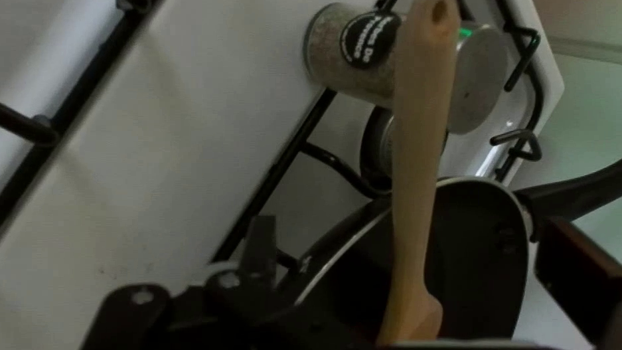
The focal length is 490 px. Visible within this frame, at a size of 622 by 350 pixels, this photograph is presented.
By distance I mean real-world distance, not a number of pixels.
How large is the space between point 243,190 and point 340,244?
6.9cm

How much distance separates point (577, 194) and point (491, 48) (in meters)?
0.19

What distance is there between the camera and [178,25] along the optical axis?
0.672 feet

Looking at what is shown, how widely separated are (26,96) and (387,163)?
22.4cm

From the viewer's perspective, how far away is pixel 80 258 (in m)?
0.21

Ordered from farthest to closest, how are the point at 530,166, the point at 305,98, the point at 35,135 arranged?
1. the point at 530,166
2. the point at 305,98
3. the point at 35,135

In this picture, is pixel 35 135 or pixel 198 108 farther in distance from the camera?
pixel 198 108

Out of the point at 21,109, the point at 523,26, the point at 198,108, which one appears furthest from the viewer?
the point at 523,26

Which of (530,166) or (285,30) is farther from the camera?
(530,166)

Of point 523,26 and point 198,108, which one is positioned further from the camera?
point 523,26

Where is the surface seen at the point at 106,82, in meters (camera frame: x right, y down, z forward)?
(-0.082, -0.037, 0.195)

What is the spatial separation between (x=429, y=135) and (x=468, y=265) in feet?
0.65

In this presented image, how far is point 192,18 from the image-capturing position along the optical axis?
20.7 centimetres

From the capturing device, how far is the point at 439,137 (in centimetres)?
17.8

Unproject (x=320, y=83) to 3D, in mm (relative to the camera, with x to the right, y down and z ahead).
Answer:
(5, -48, 254)

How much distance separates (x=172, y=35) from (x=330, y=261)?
11.6cm

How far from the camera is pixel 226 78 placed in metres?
0.23

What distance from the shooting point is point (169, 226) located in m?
0.23

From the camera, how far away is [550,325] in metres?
0.45

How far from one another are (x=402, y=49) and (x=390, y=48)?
0.190 feet

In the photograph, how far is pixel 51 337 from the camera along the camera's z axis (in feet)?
0.70

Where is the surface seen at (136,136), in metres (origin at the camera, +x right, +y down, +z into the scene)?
(-0.075, -0.016, 0.209)

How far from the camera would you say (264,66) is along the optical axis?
237 mm
